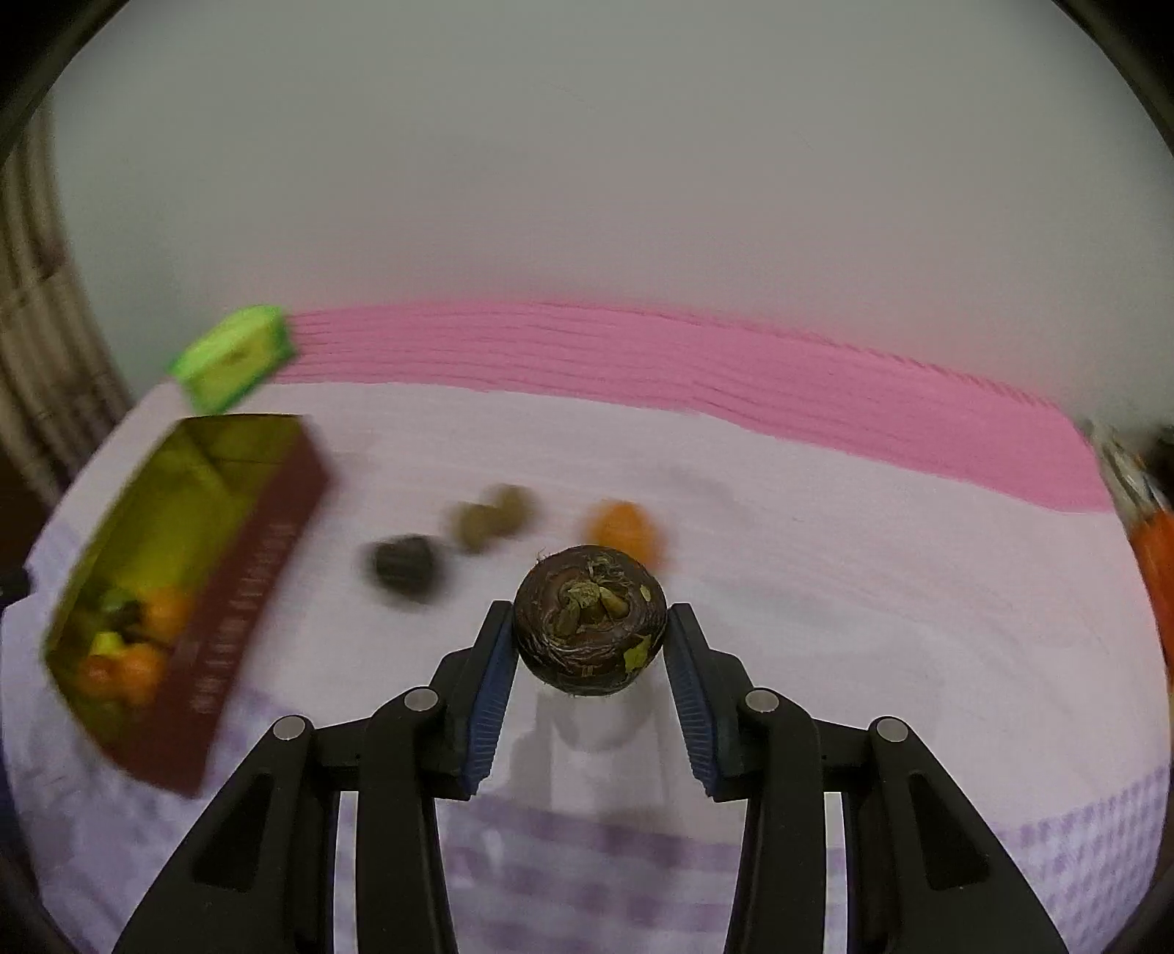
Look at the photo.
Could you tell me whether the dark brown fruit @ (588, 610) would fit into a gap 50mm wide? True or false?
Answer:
true
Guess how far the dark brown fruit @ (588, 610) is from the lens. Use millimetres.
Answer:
108mm
